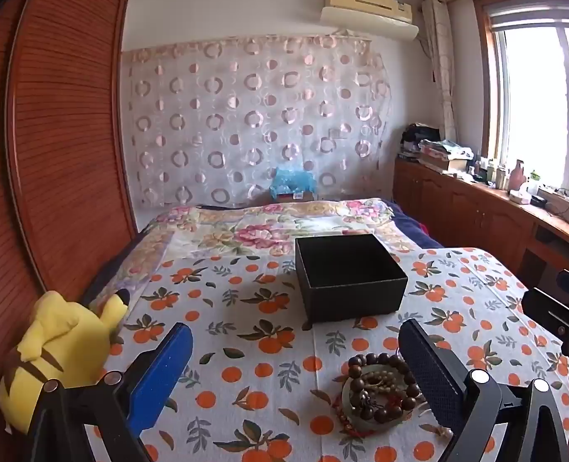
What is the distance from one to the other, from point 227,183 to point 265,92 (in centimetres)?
84.7

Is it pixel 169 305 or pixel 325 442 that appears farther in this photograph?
pixel 169 305

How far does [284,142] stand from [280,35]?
98.5cm

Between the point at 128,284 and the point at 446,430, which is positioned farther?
the point at 128,284

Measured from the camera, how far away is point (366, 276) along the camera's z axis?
0.385m

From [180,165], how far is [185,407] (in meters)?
2.129

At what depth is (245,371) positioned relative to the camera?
0.239 metres

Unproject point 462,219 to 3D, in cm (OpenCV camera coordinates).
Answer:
(118.5, -9.8, 141.5)

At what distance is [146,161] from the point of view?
195.9cm

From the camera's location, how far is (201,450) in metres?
0.153

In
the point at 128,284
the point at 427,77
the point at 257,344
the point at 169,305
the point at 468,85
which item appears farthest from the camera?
the point at 427,77

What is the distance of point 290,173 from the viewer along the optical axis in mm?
2177

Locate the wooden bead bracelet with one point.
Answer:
[379,389]

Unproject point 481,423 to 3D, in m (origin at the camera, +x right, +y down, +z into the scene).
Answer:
(0.049, 0.047, 0.035)

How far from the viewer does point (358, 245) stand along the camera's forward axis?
15.63 inches

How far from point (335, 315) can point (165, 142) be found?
2.137 metres

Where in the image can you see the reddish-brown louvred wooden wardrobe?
[47, 156]

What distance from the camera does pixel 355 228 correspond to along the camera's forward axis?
4.190ft

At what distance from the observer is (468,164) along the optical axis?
155.1cm
